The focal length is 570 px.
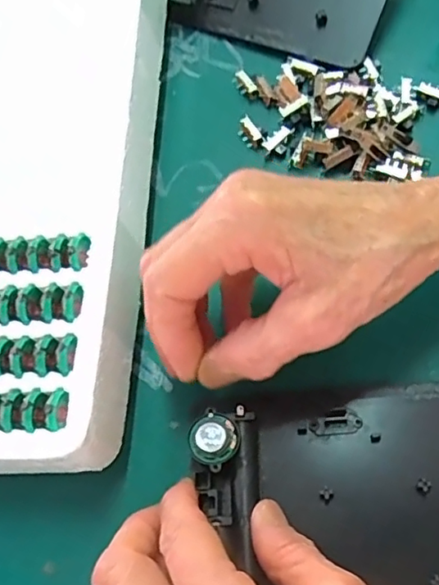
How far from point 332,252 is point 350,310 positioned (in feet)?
0.07

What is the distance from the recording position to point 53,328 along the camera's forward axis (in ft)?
0.86

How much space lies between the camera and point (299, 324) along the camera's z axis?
206 millimetres

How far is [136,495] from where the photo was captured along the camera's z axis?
255 mm

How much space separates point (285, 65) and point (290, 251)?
0.596ft

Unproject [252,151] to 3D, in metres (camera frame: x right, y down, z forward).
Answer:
(0.021, -0.074, 0.329)

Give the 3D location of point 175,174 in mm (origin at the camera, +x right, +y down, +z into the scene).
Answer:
(-21, -61, 331)

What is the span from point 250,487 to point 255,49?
255 mm

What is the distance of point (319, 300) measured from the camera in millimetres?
204

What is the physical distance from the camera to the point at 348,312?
206 mm

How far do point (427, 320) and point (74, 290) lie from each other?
0.16 metres

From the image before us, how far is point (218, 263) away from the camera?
0.21 m

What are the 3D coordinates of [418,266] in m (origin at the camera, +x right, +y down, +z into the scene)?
(0.074, -0.009, 0.206)

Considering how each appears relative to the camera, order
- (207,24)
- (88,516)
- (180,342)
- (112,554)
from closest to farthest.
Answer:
(112,554) < (180,342) < (88,516) < (207,24)

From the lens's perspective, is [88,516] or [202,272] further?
[88,516]

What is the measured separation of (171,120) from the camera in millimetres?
351

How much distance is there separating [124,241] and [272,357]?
0.09 metres

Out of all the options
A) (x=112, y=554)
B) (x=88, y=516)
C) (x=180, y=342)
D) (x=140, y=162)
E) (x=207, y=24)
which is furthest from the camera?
(x=207, y=24)

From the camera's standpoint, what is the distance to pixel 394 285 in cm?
20.4

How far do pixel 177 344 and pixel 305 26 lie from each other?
0.22 meters

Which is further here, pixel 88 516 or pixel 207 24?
pixel 207 24

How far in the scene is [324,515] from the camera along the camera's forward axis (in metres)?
0.23
